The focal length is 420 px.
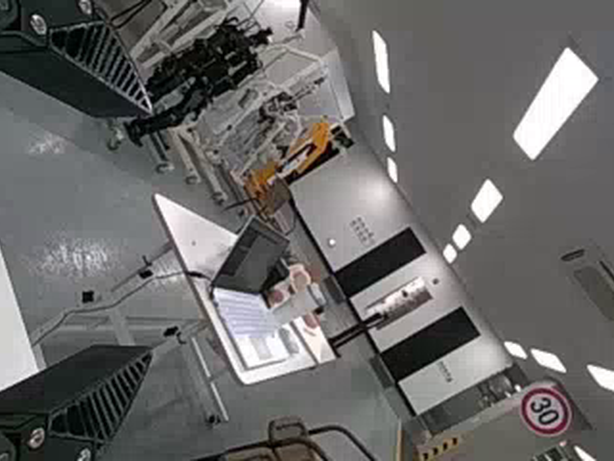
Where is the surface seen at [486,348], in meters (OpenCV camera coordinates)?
(3.733, 2.463, 8.688)

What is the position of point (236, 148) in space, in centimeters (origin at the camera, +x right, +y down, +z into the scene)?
(-92.7, -107.7, 549.1)

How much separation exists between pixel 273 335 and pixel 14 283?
971mm

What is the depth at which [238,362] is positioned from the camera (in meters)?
1.048

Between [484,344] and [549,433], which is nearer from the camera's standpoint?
[549,433]

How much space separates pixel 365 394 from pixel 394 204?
3.736 metres

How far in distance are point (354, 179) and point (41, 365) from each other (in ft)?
23.822

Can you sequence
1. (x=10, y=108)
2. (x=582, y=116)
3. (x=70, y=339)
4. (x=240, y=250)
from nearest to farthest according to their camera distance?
(x=240, y=250)
(x=70, y=339)
(x=10, y=108)
(x=582, y=116)

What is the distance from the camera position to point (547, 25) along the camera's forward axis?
251.0 cm

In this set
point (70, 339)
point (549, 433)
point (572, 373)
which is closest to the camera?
point (70, 339)

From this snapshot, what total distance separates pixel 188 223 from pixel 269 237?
256 millimetres

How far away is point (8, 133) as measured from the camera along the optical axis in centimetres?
196.8

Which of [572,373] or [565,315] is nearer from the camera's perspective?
[565,315]

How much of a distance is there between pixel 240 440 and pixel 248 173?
4.757 meters

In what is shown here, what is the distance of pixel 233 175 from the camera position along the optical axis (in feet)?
18.685

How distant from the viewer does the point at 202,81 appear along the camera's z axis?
3167 millimetres

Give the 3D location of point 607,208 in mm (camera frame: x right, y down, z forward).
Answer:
(2182, -161, 3021)

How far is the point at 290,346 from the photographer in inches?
59.24

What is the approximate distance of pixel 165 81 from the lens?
3.073 metres

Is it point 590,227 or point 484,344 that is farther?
point 484,344

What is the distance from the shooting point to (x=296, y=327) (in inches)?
66.81

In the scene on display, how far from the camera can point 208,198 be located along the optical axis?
4298 millimetres

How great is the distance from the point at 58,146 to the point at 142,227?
2.185 ft
